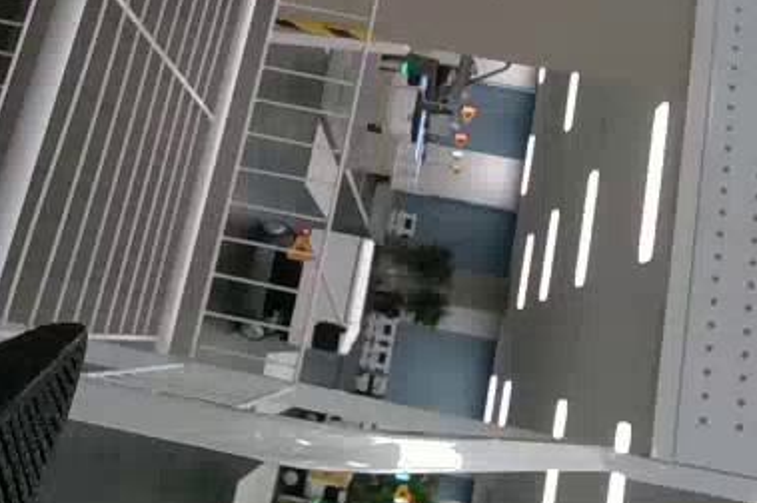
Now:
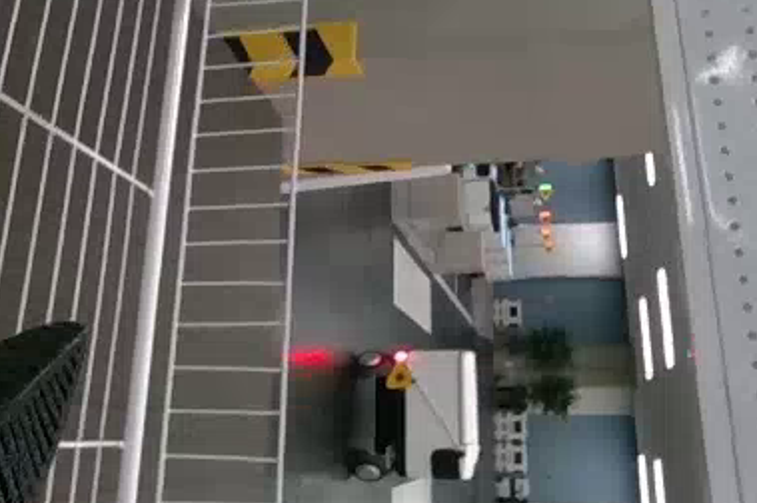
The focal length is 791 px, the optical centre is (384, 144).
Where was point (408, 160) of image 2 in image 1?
[372, 32]
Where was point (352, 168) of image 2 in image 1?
[318, 28]
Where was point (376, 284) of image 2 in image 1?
[294, 162]
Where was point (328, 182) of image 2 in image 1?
[289, 39]
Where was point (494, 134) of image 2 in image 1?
[462, 24]
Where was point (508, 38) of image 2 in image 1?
out of view
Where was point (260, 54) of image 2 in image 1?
out of view
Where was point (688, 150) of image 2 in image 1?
out of view
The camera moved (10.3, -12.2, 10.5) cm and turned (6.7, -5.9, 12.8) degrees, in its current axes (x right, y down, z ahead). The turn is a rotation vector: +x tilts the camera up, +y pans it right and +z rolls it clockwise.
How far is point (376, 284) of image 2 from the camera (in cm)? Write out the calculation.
In image 1: (294, 162)
Lens distortion: small
With the camera's turn undone = (294, 162) rotated by (-6.7, 5.9, -12.8) degrees = (391, 265)
Shift in y = 265 − 284 = -19 px
Pixels from centre = 265 − 144 = 121 px
Depth = (focal length × move down − pixels from centre × move ahead) / shift = (791 × (-12.2) − 121 × 10.5) / (-19) = (-9650.2 − 1270.5) / (-19) = -10920.7 / (-19) = 574.8 cm
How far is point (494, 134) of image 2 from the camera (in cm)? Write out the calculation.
In image 1: (462, 24)
Lens distortion: small
With the camera's turn undone = (462, 24) rotated by (-6.7, 5.9, -12.8) degrees = (525, 92)
Shift in y = 92 − 134 = -42 px
Pixels from centre = 92 − 144 = -52 px
Depth = (focal length × move down − pixels from centre × move ahead) / shift = (791 × (-12.2) − (-52) × 10.5) / (-42) = (-9650.2 − (-546)) / (-42) = -9104.2 / (-42) = 216.8 cm
